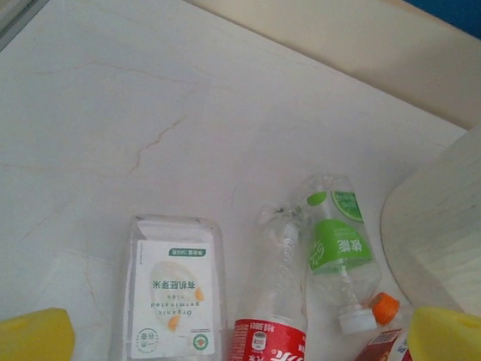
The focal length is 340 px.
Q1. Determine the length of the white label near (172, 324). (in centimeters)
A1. 8.4 cm.

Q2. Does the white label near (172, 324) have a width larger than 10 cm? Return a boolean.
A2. False

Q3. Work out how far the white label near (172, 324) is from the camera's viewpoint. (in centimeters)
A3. 24.9 cm.

